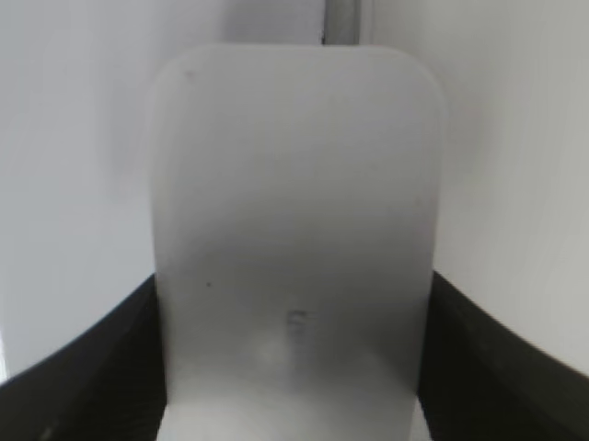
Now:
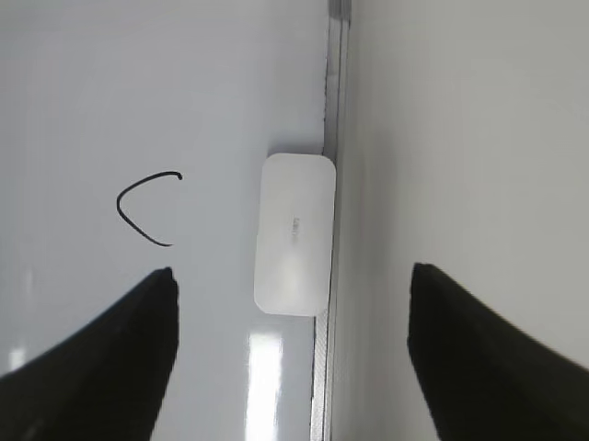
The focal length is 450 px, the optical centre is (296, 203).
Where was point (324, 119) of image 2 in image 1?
out of view
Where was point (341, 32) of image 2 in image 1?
out of view
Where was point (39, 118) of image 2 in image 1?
out of view
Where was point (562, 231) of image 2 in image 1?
out of view
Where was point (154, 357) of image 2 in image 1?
on the gripper
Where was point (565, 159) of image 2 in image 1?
out of view
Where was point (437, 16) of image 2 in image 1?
out of view
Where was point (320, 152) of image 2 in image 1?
[323, 39]
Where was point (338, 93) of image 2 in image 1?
out of view
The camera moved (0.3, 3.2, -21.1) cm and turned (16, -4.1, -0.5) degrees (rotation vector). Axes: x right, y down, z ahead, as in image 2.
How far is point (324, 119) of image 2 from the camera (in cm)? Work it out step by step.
Same point in image 1: out of view, so can't triangulate
Depth: about 39.8 cm
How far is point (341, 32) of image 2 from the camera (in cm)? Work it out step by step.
Same point in image 1: out of view, so can't triangulate
Depth: about 40.1 cm
